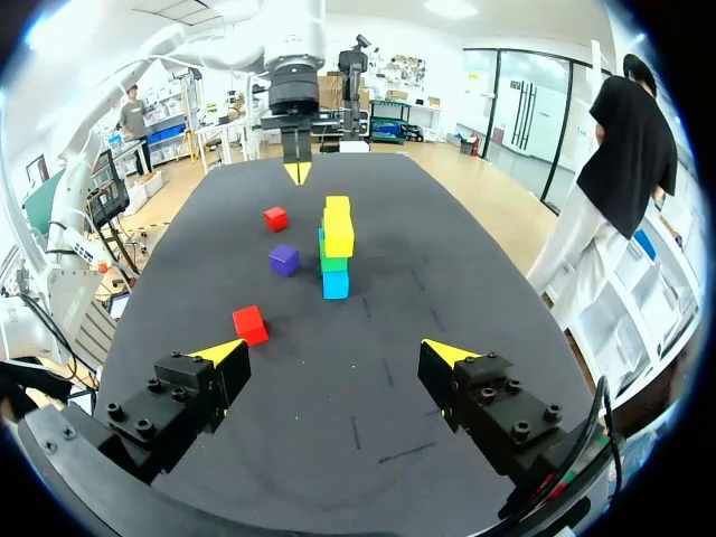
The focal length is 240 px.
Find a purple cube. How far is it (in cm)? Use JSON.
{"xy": [284, 257], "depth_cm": 31.1}
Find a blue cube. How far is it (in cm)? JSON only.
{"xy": [337, 282], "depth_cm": 28.6}
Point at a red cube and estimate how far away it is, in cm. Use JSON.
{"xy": [247, 319], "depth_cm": 23.5}
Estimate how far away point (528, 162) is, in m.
2.794
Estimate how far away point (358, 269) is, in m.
0.340
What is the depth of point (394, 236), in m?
0.401
